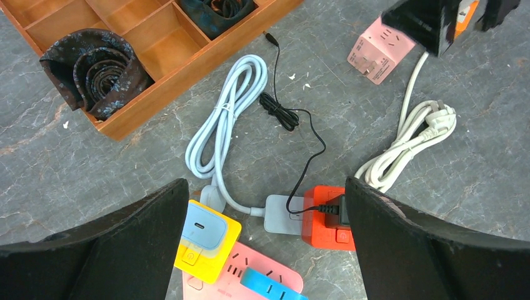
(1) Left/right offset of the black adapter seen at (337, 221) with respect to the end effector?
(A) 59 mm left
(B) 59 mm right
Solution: B
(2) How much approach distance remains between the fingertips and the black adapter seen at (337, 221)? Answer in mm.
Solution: 16 mm
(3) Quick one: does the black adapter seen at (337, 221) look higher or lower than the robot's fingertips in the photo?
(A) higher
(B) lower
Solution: B
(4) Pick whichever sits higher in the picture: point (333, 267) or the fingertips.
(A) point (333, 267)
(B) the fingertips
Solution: B
